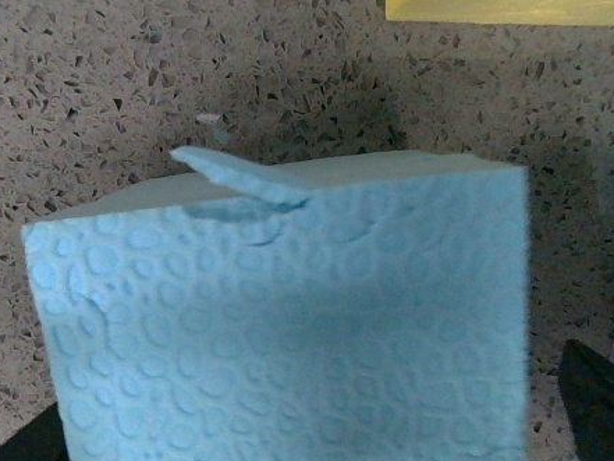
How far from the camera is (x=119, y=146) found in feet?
0.37

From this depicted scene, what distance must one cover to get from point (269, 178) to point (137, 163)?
62mm

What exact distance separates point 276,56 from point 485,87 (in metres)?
0.04

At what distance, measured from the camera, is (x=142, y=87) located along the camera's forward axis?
0.362 ft

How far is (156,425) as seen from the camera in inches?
2.43

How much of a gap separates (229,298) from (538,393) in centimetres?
9.4

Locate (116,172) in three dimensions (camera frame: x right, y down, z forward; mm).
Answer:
(-39, -12, 113)

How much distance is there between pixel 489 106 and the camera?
114 millimetres

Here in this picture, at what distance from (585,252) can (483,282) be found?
0.244 feet

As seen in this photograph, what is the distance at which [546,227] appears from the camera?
119mm

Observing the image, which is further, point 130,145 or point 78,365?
point 130,145

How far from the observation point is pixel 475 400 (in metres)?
0.06

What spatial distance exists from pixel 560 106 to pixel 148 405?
99 mm

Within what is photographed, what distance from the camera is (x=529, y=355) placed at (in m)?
0.12

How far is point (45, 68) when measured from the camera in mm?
109

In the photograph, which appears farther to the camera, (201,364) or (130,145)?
(130,145)

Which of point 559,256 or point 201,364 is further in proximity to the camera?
point 559,256

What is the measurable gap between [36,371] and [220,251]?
0.280 ft

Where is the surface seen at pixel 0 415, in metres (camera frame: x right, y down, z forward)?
(-0.069, 0.042, 0.123)

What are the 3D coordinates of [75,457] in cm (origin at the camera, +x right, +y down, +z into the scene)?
(-2.8, 2.8, 6.6)

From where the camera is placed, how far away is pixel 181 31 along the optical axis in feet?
0.36
